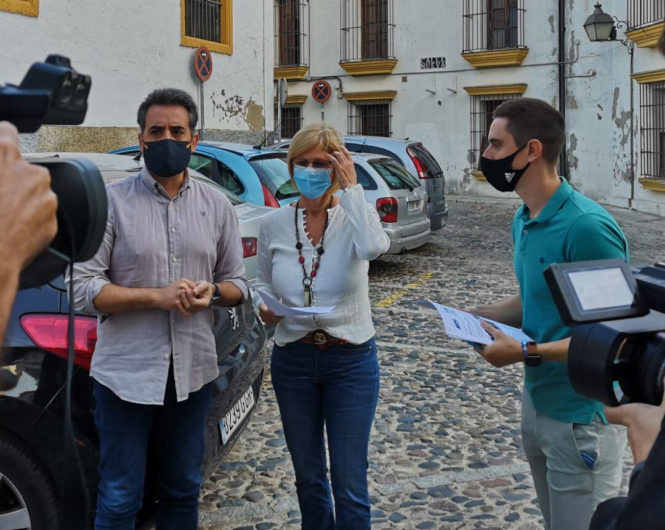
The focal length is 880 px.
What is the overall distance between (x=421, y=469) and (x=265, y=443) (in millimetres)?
969

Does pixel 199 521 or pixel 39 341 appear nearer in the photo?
pixel 39 341

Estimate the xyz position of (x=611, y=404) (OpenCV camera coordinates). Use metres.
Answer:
(0.54, 0.27, 1.68)

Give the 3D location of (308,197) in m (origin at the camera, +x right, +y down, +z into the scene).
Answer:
(-0.10, -0.27, 3.58)

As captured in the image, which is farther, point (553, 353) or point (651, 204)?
point (651, 204)

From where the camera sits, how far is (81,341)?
3434 millimetres

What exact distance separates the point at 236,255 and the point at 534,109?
1279mm

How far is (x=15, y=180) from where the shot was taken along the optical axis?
4.23ft

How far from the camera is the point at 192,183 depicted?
11.3 feet

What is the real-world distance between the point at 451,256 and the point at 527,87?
13.1 m

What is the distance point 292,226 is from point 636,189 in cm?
1825

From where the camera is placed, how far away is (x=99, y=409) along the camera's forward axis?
322 cm

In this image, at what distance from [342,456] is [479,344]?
2.66 feet

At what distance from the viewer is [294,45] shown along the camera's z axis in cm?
2991

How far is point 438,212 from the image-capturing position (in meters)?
14.0

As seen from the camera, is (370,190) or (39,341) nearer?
(39,341)

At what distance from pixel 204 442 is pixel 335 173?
47.8 inches

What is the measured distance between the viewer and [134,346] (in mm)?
3193

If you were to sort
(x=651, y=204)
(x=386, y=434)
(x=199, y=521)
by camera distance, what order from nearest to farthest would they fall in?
1. (x=199, y=521)
2. (x=386, y=434)
3. (x=651, y=204)

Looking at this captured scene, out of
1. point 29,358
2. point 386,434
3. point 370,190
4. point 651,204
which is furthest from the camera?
point 651,204

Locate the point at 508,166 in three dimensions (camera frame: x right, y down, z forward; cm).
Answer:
(64, -36, 320)

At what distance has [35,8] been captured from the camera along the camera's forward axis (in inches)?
561

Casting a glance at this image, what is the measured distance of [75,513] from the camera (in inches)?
132
